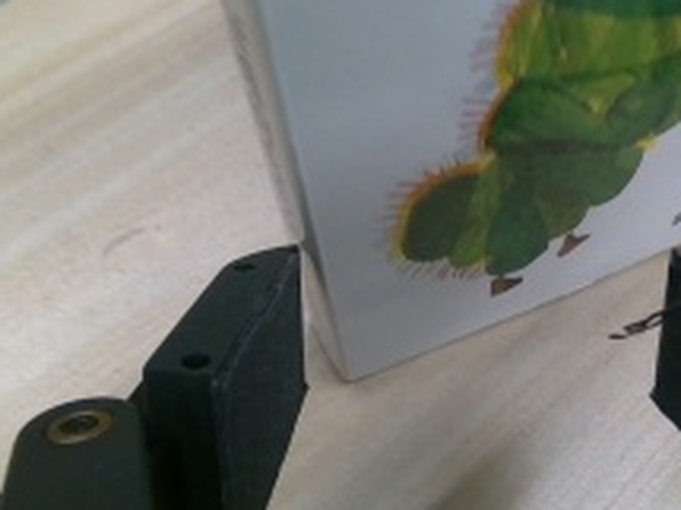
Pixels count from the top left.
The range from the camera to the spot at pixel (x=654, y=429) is 5.2 in.
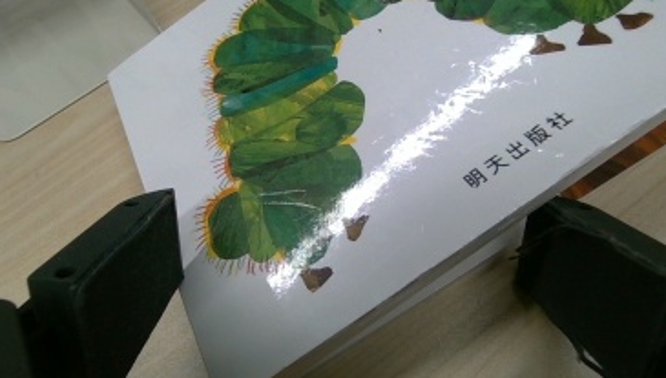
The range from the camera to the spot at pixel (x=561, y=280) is 3.2 in.
